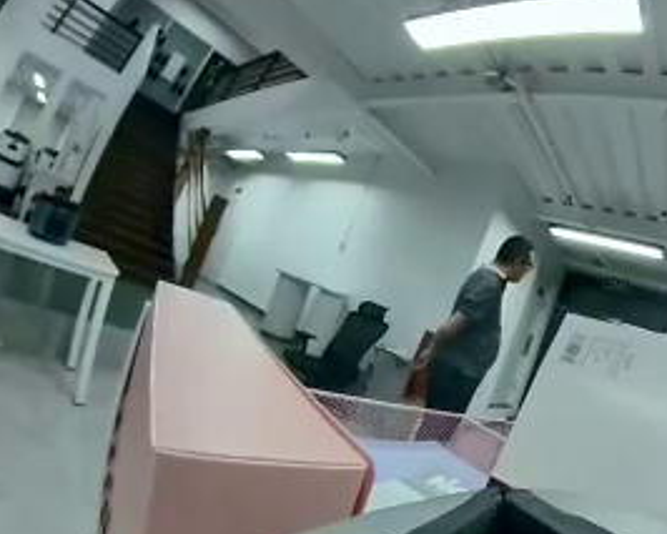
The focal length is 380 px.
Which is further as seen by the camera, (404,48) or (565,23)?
(404,48)

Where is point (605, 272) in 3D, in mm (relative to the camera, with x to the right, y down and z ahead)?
(3255, 3, 3796)

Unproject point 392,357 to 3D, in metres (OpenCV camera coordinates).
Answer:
(0.476, 0.775, 3.217)

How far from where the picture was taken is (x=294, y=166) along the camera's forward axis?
5.746 metres

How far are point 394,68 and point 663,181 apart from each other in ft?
7.938

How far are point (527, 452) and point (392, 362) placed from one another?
122.82 inches

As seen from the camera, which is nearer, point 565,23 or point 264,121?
point 565,23

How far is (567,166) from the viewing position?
292.2cm

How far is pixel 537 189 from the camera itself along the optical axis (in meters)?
3.626

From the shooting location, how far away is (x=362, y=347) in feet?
10.734

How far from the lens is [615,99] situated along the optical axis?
1659mm

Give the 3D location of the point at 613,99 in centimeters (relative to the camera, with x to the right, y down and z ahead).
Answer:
(148.0, -103.5, 166.8)

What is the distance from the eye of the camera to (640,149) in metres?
2.108

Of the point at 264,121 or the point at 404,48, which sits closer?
the point at 404,48

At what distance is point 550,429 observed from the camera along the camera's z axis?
0.188 meters

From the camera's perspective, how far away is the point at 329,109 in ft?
13.653

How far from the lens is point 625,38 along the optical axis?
144.1 centimetres

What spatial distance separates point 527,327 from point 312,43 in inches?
150.70

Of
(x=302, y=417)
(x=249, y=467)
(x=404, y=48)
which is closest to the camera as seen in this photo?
(x=249, y=467)

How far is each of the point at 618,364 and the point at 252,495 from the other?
0.209 meters

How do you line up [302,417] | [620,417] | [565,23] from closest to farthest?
1. [302,417]
2. [620,417]
3. [565,23]

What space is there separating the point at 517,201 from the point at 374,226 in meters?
1.603

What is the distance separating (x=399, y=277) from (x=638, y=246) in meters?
2.381
